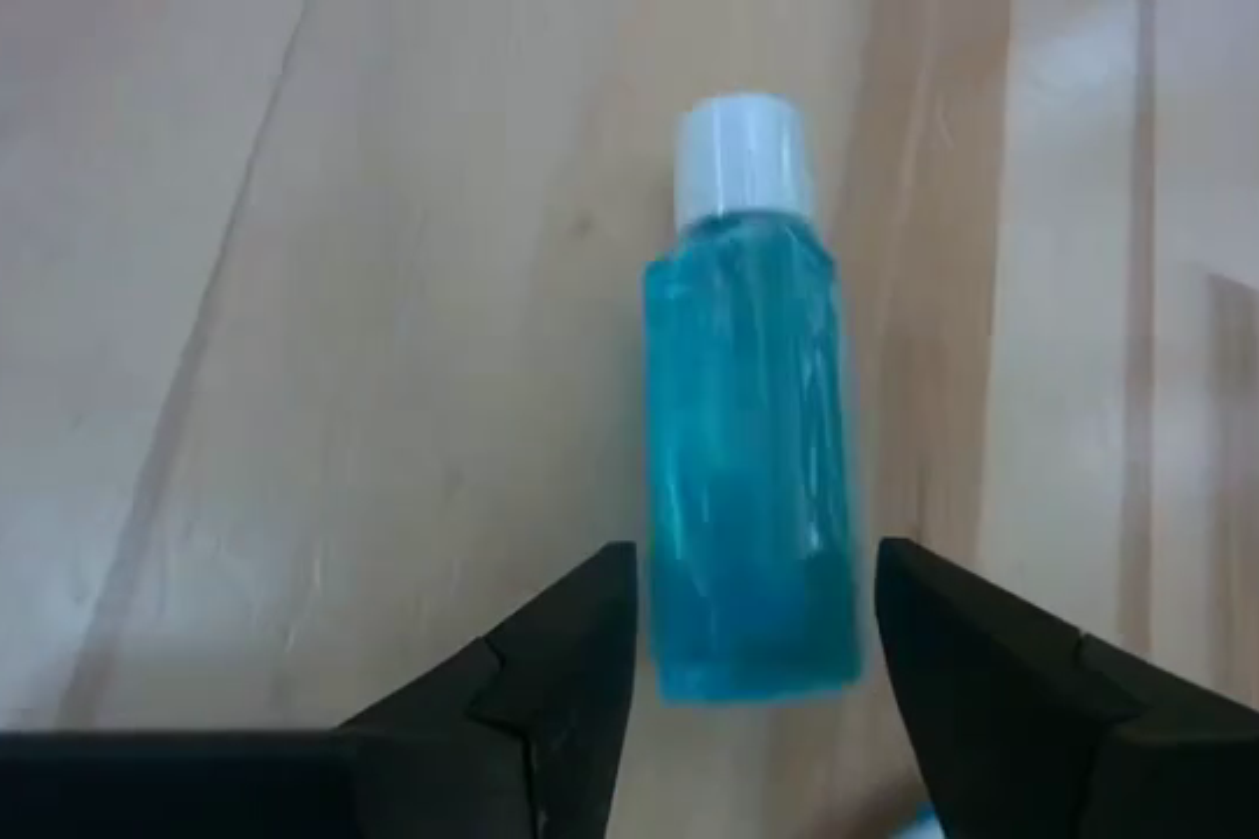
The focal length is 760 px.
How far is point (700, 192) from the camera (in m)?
0.112
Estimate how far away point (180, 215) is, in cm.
10.6
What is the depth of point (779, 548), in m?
0.098
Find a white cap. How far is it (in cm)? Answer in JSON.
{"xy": [742, 164], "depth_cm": 11.1}
